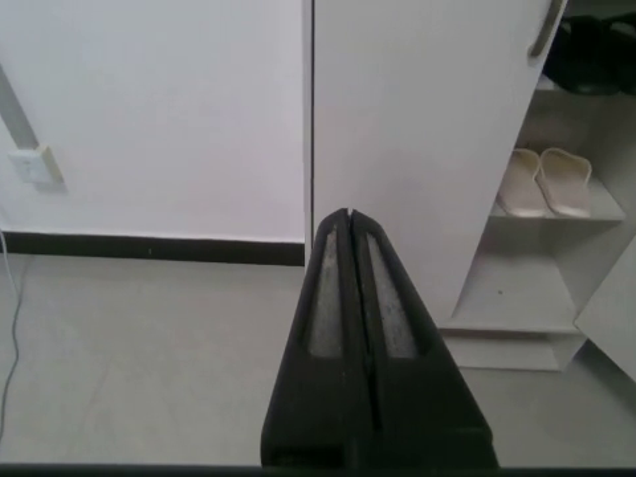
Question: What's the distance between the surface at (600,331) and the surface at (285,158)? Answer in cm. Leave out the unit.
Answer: 63.3

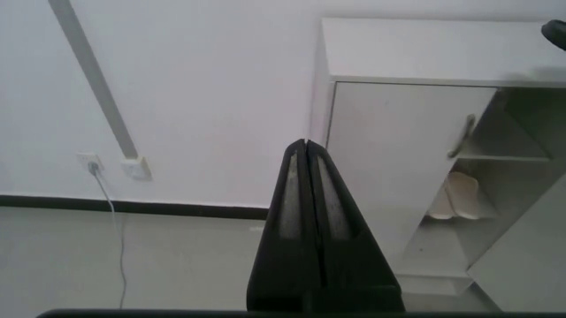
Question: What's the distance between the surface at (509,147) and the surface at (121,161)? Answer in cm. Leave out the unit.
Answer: 105.6

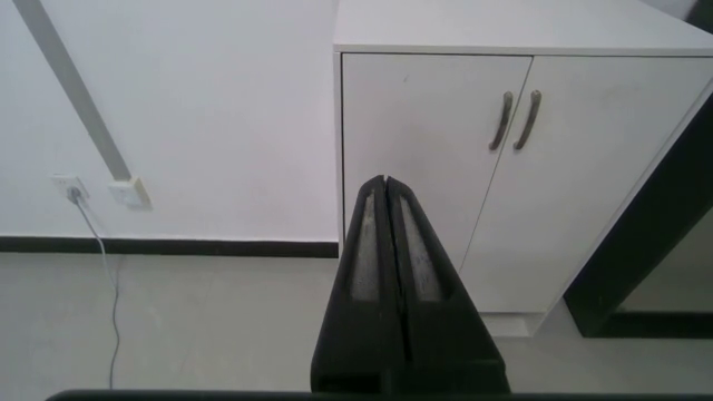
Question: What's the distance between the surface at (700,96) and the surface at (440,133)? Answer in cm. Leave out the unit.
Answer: 34.4

